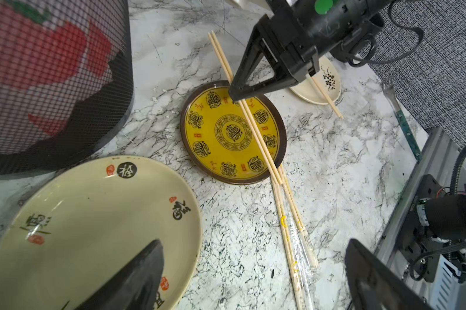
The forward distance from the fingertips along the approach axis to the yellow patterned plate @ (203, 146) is 6.2 in.
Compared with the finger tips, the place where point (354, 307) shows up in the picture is lower.
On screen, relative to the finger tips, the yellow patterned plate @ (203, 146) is higher.
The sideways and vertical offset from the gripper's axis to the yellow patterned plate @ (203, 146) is 2.4 in left and 1.4 in down.
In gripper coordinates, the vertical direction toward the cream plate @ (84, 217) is down.
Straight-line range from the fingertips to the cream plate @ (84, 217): 6.9 in.
